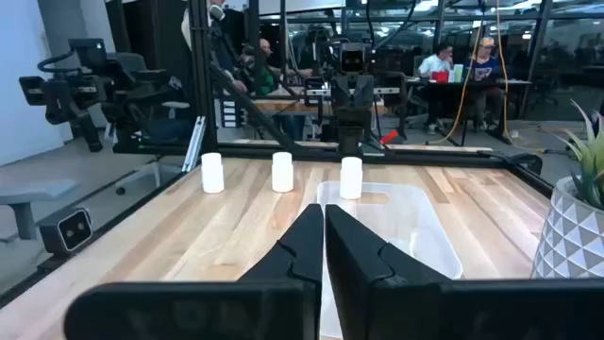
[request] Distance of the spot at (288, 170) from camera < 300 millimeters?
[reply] No.
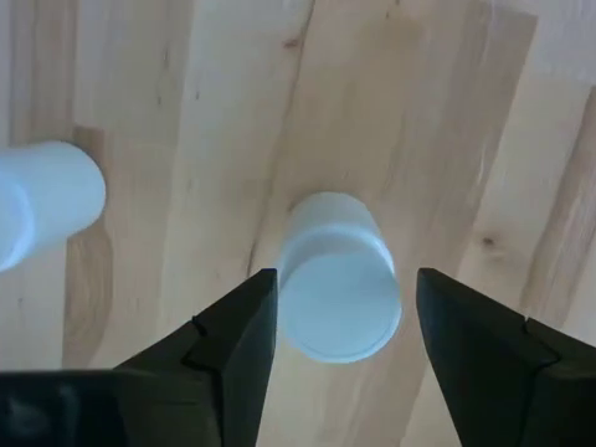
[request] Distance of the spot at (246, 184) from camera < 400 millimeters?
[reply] Yes.
